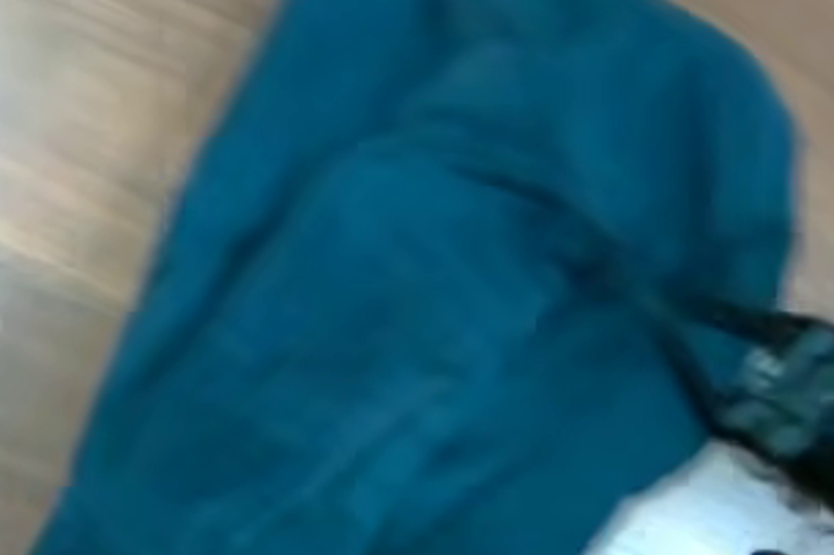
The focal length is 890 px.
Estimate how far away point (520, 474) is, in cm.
41.1
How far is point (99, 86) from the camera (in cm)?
37.5
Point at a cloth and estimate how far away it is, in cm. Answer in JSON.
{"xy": [389, 414], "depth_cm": 37.4}
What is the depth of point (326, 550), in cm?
36.3
